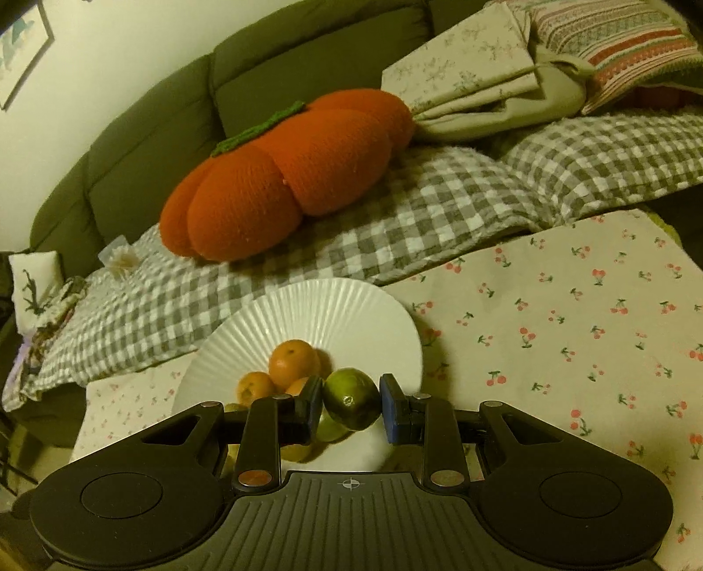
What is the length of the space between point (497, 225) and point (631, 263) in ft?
0.416

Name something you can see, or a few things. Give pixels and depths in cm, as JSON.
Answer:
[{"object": "plate", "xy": [333, 307], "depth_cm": 27.7}, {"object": "cherry-print cloth", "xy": [571, 330], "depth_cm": 19.9}]

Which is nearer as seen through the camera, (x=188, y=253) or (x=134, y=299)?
(x=188, y=253)

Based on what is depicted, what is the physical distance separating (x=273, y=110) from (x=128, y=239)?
1.978 feet

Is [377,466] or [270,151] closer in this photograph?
[377,466]

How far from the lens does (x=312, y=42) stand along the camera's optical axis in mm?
589

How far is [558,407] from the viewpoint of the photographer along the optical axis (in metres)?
0.168

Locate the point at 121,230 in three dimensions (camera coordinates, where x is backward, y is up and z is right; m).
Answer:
(-0.840, 0.236, -0.741)

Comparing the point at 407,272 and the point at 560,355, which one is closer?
the point at 560,355

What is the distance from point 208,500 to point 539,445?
71mm

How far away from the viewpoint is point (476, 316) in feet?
0.814

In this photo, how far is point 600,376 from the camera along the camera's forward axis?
165 mm

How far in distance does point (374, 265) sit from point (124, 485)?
0.276m

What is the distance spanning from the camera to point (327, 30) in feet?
1.868

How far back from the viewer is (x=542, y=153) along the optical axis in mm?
319

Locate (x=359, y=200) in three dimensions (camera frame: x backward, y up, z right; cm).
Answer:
(-35.1, 11.5, 0.8)

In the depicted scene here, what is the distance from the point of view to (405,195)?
331 millimetres

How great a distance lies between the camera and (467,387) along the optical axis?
209 mm
